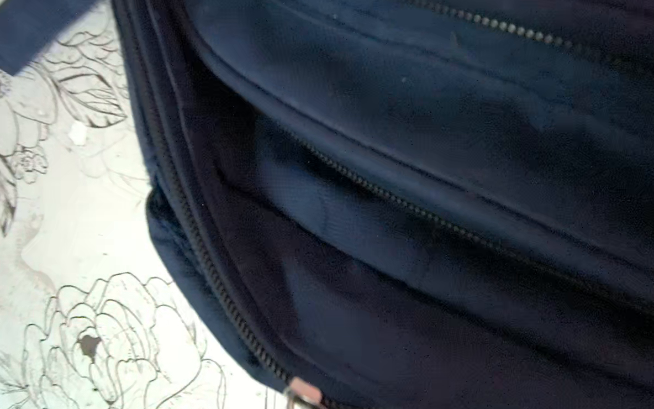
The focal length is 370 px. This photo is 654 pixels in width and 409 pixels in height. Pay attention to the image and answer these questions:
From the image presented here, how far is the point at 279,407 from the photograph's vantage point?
19.3 centimetres

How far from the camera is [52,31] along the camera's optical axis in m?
0.19

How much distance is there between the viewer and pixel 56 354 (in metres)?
0.21

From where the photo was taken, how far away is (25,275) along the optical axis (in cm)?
20.8

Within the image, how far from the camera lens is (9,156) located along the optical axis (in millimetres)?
203

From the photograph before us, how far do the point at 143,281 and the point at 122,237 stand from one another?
0.99 inches

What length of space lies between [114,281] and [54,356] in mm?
64

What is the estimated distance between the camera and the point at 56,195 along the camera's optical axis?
201mm

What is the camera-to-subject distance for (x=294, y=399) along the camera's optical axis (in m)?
0.09

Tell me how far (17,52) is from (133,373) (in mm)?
178

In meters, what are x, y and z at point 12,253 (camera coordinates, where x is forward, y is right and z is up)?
(0.208, -0.188, -0.028)

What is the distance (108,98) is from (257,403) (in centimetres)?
17.2

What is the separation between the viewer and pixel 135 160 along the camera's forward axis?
19.3cm

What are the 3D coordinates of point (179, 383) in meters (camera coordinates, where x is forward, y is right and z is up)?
(0.200, -0.084, -0.095)

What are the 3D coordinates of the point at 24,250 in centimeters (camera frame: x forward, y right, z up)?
(20.6, -18.0, -2.5)

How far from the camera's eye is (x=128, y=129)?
0.631ft
